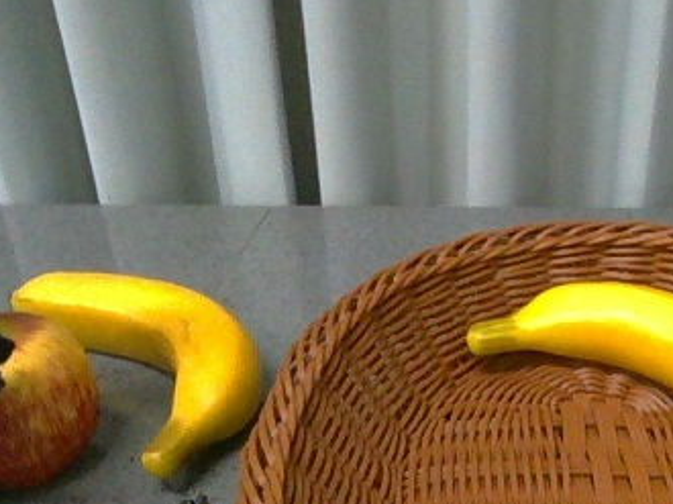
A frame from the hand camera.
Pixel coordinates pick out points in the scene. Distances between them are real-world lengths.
Measured point to point, the spot at pixel (502, 98) and the spot at pixel (659, 7) are 12.6 centimetres apart.
In this image, the depth of the spot at pixel (502, 98) is roughly 59.8 centimetres.
Between the spot at pixel (549, 374) and the spot at pixel (559, 152), the one lying at greater depth is the spot at pixel (559, 152).
